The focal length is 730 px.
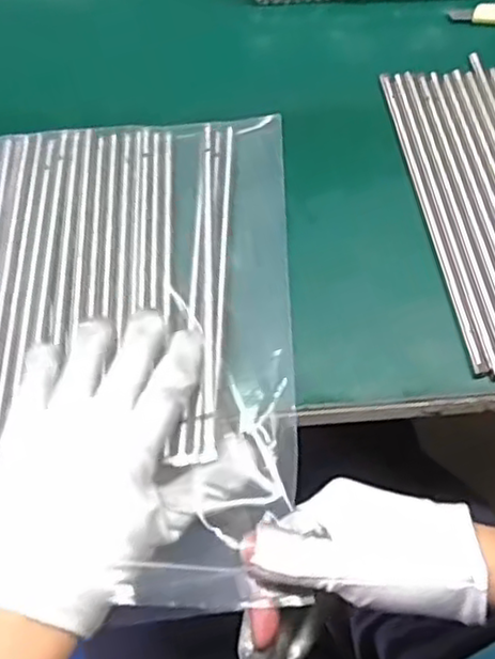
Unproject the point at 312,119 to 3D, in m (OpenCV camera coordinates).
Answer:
(0.044, -0.142, 0.479)

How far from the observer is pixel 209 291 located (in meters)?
0.426

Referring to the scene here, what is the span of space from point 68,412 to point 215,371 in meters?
0.078

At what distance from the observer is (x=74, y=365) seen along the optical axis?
0.398 metres

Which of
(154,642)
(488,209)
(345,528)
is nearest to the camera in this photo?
(345,528)

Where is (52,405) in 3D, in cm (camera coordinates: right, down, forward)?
(-9.9, 3.8, 38.3)

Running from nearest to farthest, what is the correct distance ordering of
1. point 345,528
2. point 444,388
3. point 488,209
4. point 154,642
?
point 345,528
point 444,388
point 488,209
point 154,642

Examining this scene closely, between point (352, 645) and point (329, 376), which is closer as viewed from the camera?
point (329, 376)

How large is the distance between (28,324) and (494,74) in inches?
13.36

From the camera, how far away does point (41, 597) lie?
32.0 cm

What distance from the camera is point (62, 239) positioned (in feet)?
1.463

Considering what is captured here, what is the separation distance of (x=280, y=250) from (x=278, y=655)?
21.6 centimetres

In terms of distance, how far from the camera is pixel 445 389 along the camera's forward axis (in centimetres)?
39.5

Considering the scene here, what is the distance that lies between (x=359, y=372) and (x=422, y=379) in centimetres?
3.5

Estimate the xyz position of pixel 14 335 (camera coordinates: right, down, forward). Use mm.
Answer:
(-130, 3, 418)

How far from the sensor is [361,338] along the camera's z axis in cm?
41.1

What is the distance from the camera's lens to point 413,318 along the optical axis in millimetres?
413

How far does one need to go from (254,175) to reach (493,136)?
0.512 feet

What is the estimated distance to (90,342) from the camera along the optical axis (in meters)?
0.407

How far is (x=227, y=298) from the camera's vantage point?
1.398 ft

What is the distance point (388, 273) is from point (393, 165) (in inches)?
3.13

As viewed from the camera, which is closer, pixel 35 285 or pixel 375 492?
pixel 375 492
